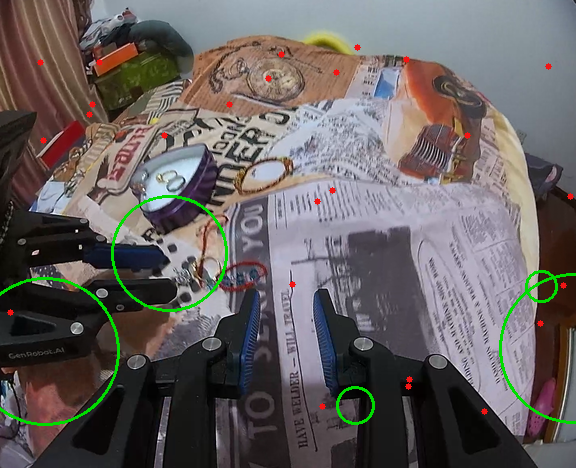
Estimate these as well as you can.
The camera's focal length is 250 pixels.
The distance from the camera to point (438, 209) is 19.9cm.
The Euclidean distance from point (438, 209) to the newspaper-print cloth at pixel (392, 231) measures 6.2cm.
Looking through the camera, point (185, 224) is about 23.1cm away.
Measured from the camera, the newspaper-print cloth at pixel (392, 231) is 18.4cm away.
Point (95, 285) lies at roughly 10.4cm from the camera.
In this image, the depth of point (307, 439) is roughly 9.4cm.
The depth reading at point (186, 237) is 18.1cm.
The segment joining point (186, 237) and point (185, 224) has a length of 5.6cm.
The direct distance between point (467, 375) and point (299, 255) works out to 15.5cm.
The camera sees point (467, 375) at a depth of 11.9cm.
